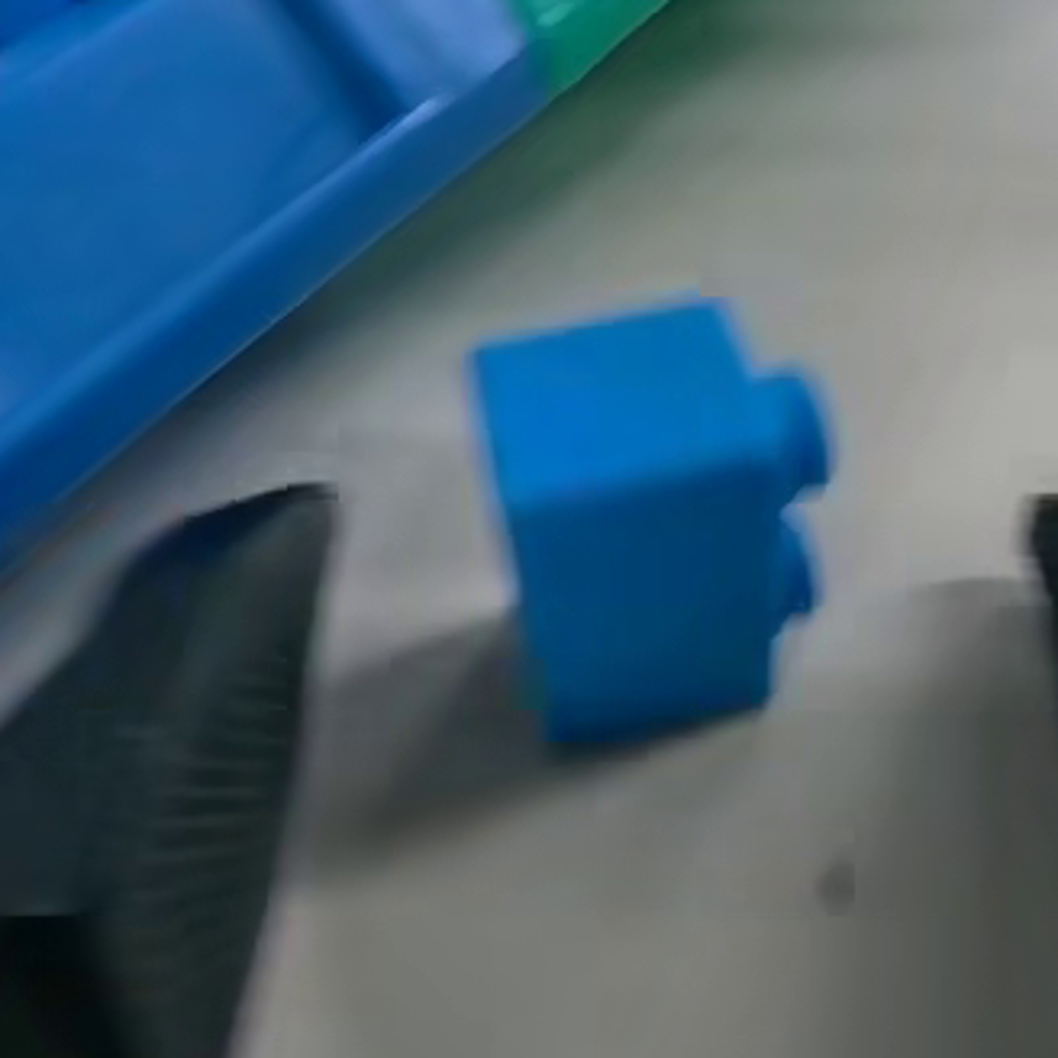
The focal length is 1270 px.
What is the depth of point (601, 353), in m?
0.096
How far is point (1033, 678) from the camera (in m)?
0.106
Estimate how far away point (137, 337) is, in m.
0.102
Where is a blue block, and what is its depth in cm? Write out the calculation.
Pixel: (649, 459)
Endpoints: (510, 548), (814, 489)
Size in the image = sqrt((814 - 510)**2 + (548 - 489)**2) = 310 px
Actual size ~ 2.3 cm
Depth = focal length * actual size / size in the image = 1270 * 2.3 / 310 = 9.4 cm
